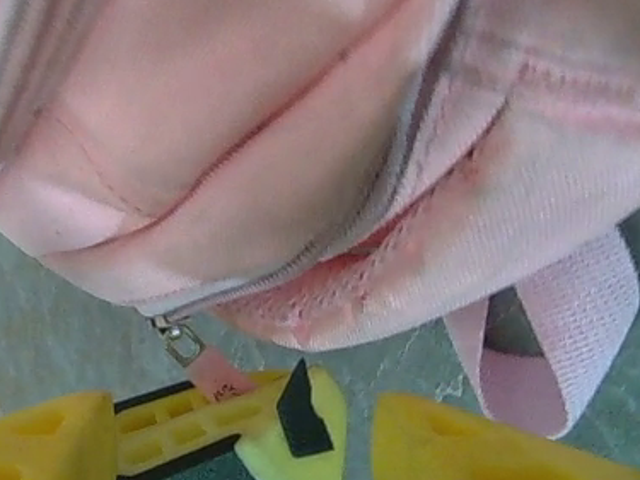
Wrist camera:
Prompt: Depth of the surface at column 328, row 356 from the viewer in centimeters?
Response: ~24.8 centimeters

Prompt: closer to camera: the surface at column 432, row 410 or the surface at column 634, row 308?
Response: the surface at column 432, row 410

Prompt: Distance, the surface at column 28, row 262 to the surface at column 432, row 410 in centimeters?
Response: ~43.0 centimeters

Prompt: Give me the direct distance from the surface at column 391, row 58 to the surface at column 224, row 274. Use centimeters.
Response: ~5.4 centimeters

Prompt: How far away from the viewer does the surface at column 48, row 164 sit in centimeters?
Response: ~12.6 centimeters

